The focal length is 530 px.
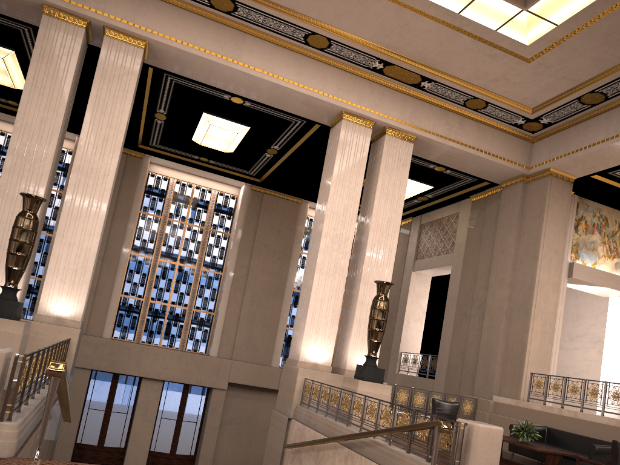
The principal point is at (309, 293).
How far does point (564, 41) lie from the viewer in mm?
9228

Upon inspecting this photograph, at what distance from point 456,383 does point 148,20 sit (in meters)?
10.7

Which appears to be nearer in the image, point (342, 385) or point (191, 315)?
point (342, 385)

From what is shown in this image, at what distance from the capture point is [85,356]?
15.1 m

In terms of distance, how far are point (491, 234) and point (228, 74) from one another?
295 inches

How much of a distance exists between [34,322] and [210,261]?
8.92 m

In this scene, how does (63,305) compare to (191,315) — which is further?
(191,315)

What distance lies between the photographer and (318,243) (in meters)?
10.9

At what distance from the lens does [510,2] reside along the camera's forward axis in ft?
28.0

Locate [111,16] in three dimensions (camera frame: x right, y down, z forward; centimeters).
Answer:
(-353, -493, 947)

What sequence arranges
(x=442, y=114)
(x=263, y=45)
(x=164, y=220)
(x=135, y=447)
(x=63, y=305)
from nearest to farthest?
(x=63, y=305), (x=263, y=45), (x=442, y=114), (x=135, y=447), (x=164, y=220)

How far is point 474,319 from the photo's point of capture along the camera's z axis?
13.5 metres

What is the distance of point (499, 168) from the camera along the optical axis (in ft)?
41.3

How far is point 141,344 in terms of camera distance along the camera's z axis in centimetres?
1605

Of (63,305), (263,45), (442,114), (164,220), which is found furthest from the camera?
(164,220)

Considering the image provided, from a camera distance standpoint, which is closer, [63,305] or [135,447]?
[63,305]

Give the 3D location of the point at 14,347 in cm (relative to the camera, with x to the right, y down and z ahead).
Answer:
(-411, 75, 743)

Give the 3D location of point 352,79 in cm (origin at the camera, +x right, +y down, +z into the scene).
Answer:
(87, -445, 1109)

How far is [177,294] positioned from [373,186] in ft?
26.8

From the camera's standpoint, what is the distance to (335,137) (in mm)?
11345

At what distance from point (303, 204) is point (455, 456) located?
43.8 ft

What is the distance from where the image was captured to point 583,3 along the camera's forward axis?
8.28m

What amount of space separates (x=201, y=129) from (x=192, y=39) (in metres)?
3.75
